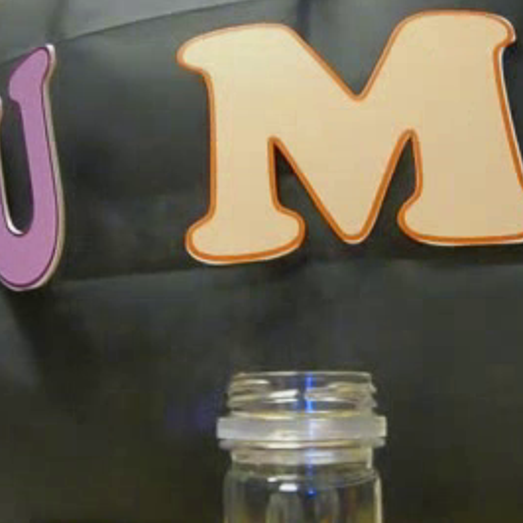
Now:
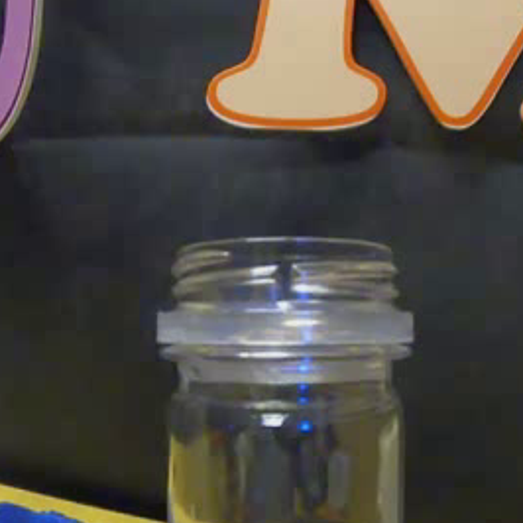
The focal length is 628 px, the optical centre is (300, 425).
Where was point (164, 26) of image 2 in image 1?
[147, 185]
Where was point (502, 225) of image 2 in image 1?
[397, 306]
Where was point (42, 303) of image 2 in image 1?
[91, 400]
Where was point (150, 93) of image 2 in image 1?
[147, 241]
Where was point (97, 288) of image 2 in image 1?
[130, 385]
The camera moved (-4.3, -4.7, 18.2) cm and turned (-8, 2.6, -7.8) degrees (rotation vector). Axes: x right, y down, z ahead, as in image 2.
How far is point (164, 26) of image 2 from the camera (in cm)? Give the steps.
In image 1: (147, 185)
Lens distortion: too large to triangulate
Estimated depth: about 38.3 cm
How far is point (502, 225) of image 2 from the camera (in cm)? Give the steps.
In image 1: (397, 306)
Lens distortion: too large to triangulate
Estimated depth: about 36.8 cm
